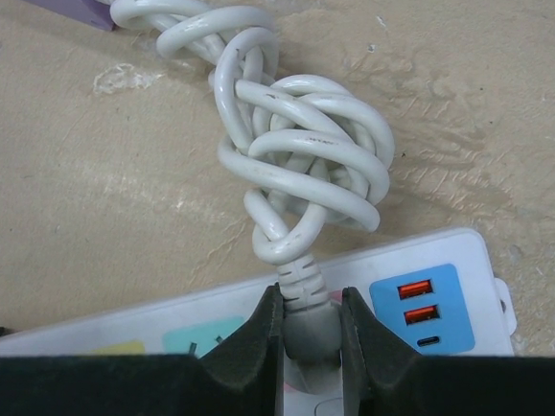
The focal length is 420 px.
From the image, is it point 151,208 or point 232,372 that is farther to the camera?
point 151,208

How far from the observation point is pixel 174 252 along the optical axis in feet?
0.654

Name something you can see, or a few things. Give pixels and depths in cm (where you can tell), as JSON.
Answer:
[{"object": "knotted white cord", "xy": [310, 167]}, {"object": "white plug", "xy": [308, 327], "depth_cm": 10.1}]

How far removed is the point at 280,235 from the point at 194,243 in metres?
0.082

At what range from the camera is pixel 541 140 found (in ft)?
0.580

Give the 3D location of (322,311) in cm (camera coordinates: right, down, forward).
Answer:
(1.3, 2.8, 11.3)

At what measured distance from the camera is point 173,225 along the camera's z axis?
0.657ft

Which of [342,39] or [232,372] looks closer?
[232,372]

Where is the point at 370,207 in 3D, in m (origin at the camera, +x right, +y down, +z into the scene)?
(0.029, 0.000, 0.127)

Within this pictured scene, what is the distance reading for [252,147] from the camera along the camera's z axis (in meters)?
0.133

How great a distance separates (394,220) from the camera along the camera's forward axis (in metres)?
0.185

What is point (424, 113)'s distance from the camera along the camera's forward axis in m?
0.185

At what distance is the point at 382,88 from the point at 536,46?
0.238 ft

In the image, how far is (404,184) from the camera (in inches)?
7.28

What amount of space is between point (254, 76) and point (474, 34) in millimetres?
111

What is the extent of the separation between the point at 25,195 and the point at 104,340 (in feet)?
0.289

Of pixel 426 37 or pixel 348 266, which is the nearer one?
pixel 348 266

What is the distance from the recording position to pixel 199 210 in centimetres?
19.9
